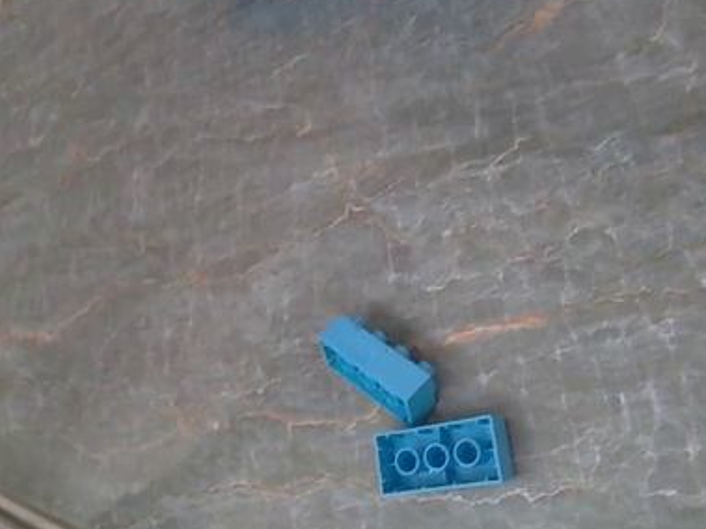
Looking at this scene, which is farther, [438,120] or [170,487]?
[170,487]

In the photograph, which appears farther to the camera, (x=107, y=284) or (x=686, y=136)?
(x=107, y=284)

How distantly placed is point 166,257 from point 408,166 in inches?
7.45

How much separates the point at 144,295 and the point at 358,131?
0.192 metres

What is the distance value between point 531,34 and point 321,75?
13.6 centimetres

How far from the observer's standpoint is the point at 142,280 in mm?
513

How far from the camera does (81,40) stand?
615 mm

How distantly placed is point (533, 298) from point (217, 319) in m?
0.207

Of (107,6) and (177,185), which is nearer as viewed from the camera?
(177,185)

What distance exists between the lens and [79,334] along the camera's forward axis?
1.760 ft

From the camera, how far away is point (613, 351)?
0.343 meters

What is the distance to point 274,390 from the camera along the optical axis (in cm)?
43.6

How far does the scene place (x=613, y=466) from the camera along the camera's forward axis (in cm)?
33.1

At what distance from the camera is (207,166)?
505 millimetres

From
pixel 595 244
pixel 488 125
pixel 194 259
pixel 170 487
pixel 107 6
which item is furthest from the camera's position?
pixel 107 6

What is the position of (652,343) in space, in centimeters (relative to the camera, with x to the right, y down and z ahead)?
(13.7, 3.6, 33.5)

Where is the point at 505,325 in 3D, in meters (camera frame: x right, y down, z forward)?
(0.078, 0.031, 0.372)

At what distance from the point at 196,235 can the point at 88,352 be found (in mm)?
125

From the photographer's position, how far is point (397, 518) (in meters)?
0.378

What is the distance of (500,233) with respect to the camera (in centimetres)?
38.5

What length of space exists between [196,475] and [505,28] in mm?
324

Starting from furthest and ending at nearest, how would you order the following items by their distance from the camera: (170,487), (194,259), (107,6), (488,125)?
(107,6), (194,259), (170,487), (488,125)

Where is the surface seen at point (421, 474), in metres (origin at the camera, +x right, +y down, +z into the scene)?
(0.035, 0.106, 0.365)
